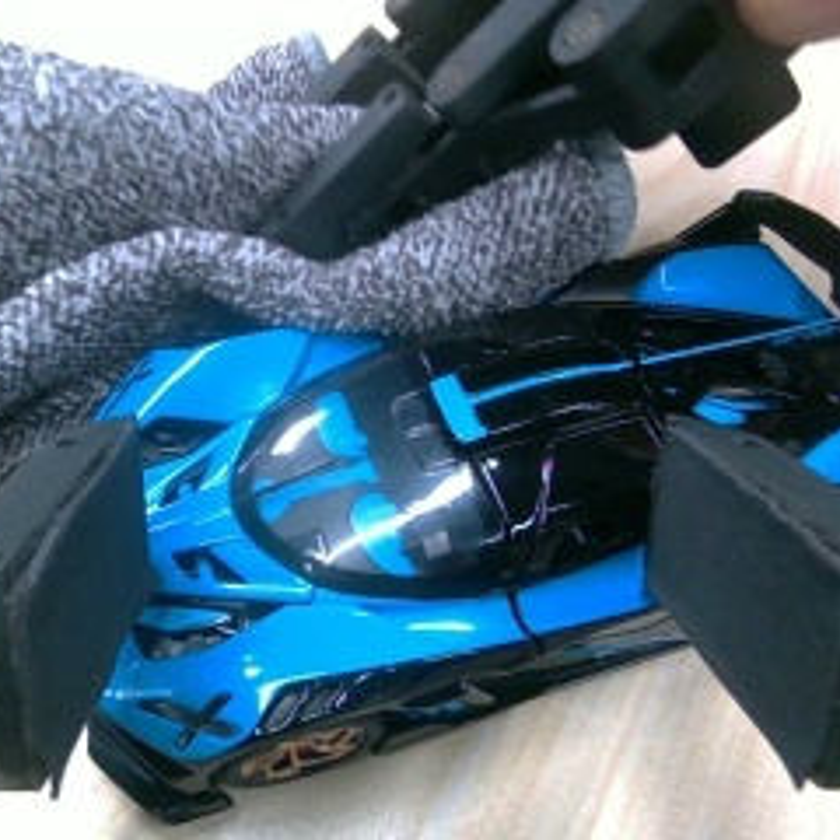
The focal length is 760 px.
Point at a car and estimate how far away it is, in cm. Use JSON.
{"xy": [400, 481], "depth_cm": 10.6}
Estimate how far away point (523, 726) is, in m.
0.114
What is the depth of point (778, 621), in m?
0.070
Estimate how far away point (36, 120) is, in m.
0.117
